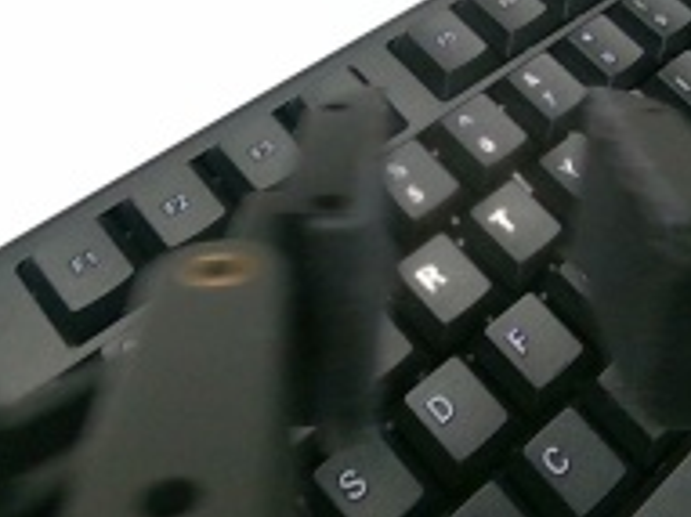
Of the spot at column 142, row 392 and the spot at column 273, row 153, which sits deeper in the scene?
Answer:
the spot at column 273, row 153
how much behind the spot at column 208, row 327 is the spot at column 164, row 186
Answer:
0.074 meters
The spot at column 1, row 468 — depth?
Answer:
0.070 meters
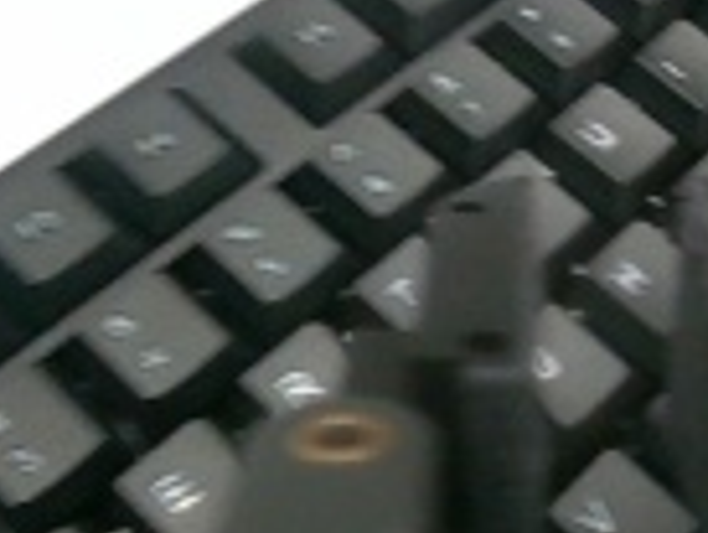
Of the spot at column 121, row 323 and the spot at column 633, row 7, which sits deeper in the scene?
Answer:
the spot at column 633, row 7
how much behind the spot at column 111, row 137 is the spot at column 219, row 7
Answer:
0.043 meters
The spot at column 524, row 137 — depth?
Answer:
0.162 meters
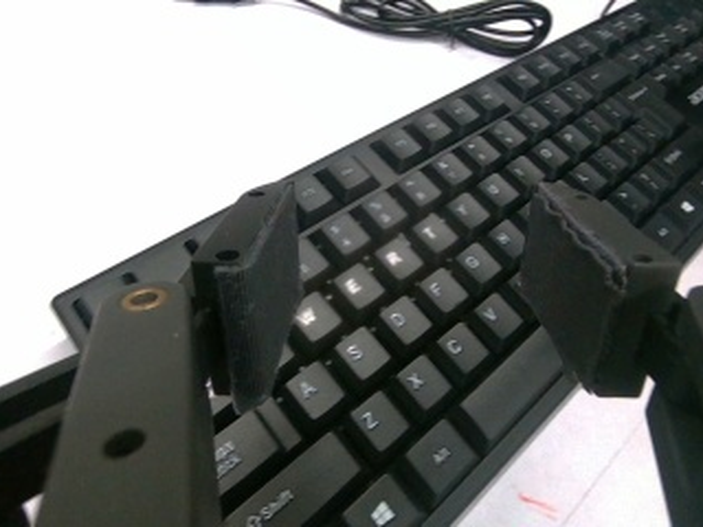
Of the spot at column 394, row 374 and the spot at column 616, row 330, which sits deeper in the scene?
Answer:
the spot at column 394, row 374
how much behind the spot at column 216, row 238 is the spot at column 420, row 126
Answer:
0.117 meters
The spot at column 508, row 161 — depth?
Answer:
0.209 meters
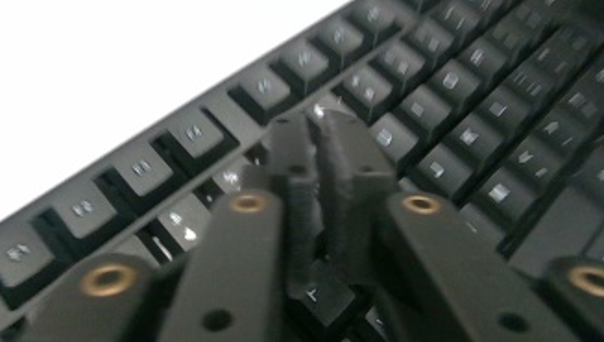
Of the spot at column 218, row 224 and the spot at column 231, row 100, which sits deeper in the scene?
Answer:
the spot at column 231, row 100
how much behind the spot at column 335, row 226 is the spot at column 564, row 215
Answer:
0.042 meters
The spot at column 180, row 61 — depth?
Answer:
0.162 meters
